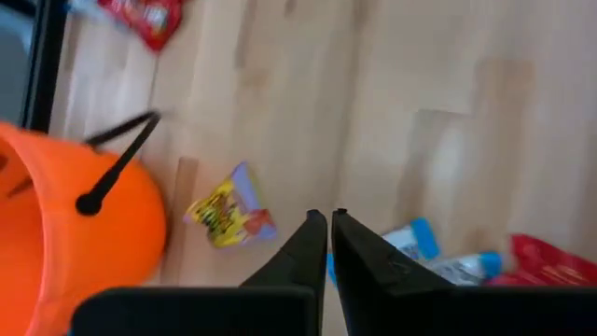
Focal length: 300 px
Which edge of the image, right or left, is the gripper closer to than the yellow candy packet @ [233, 214] is?
right
If each half of the frame held a separate inventory, which half's inventory, left or right, would contain the red candy packet @ [550, 267]?
right
Would a left-to-right scan of this photo reach the red candy packet @ [550, 267] before the yellow candy packet @ [233, 214]?
no
